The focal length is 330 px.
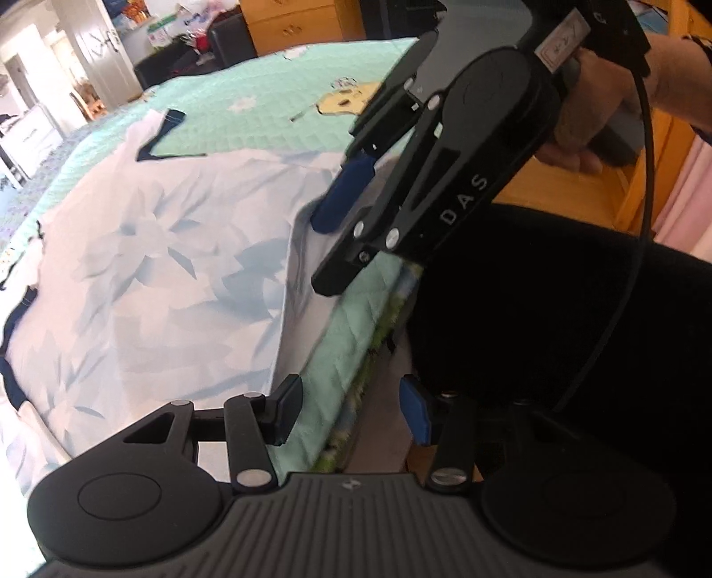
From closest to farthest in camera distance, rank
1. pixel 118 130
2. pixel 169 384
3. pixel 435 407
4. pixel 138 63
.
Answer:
pixel 435 407 → pixel 169 384 → pixel 118 130 → pixel 138 63

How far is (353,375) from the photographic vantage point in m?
0.179

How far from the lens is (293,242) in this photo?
214mm

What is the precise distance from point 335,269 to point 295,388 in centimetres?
6.0

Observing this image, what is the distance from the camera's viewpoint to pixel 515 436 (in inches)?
2.79

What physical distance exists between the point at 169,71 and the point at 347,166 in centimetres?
191.8

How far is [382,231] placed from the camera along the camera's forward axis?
13.3 centimetres

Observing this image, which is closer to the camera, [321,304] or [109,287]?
[321,304]

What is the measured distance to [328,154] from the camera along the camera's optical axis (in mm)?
272

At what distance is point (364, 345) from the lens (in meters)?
0.186

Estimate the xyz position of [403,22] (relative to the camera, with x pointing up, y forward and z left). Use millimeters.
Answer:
(1138, 973, -218)

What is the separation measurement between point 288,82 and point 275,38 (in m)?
1.030

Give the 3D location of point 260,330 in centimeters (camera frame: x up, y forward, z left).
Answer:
(-1.7, 19.2, 5.3)

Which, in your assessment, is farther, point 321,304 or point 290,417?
point 321,304

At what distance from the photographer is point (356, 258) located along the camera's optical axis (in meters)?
0.150

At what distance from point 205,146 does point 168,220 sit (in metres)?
0.147

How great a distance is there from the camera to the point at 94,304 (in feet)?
0.820

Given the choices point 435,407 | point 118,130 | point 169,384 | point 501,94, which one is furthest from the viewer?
point 118,130

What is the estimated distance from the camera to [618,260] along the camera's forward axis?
15.0 cm

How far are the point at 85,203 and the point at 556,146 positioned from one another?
608 millimetres

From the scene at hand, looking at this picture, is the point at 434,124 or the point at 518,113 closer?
the point at 518,113

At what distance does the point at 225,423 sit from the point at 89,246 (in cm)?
37.9

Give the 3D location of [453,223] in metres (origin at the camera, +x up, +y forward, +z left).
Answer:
(0.026, 0.105, -0.035)
